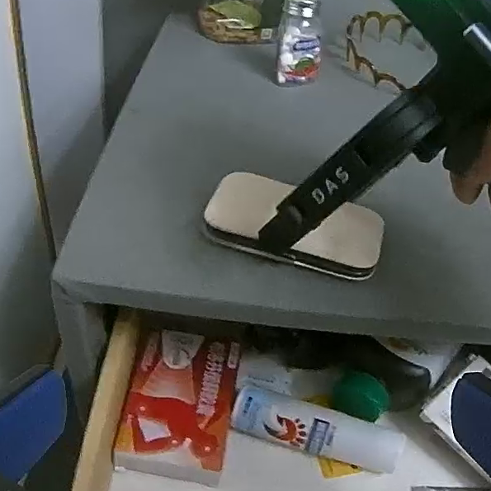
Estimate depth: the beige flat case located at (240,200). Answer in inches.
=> About 15.8in
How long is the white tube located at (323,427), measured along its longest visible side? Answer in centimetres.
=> About 12.0cm
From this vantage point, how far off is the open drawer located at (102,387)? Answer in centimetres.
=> About 38.8cm
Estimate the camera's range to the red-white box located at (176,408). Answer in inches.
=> About 16.6in
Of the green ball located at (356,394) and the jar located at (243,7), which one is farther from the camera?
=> The jar
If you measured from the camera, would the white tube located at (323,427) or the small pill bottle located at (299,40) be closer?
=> The white tube
